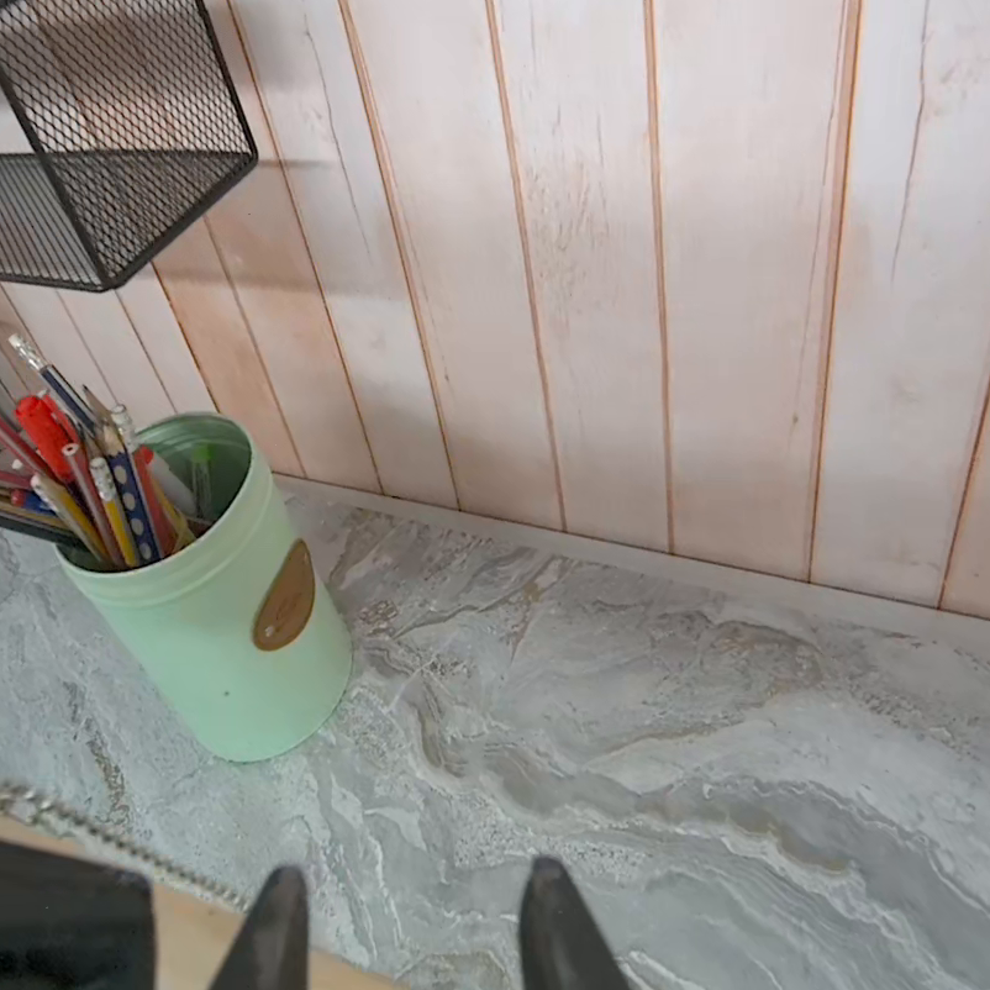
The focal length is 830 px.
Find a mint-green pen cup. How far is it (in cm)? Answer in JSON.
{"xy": [227, 621], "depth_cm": 40.2}
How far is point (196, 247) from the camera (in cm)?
54.6
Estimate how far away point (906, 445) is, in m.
0.391
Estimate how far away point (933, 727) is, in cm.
38.9
